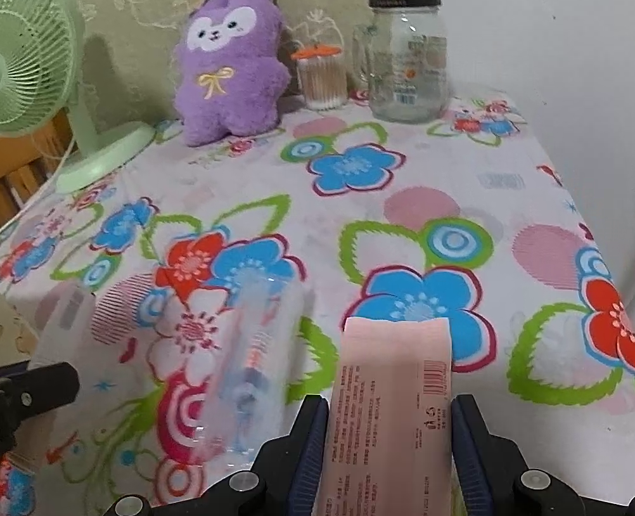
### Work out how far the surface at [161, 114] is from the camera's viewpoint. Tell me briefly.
The distance from the camera to the surface at [161, 114] is 578 mm.

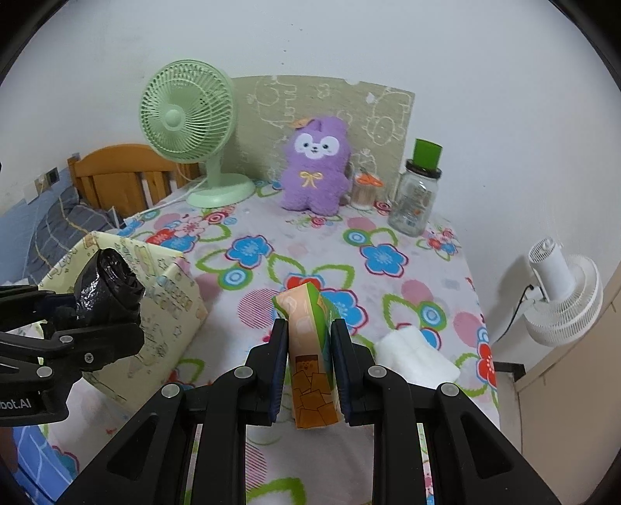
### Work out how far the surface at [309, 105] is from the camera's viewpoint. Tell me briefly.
The distance from the camera to the surface at [309, 105] is 460 mm.

